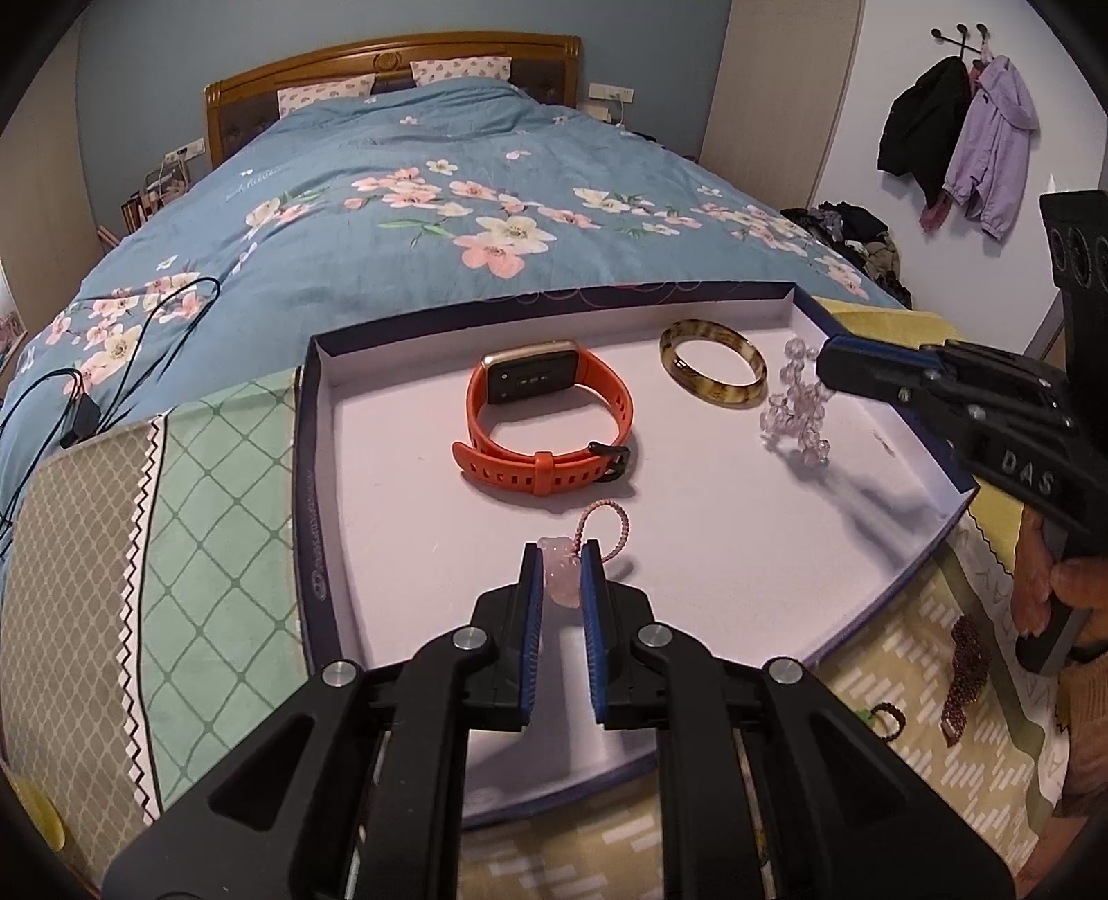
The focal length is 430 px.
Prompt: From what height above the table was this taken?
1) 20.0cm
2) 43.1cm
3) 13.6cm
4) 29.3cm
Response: 3)

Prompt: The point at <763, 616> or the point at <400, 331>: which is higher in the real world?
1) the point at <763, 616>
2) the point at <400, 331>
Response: 2)

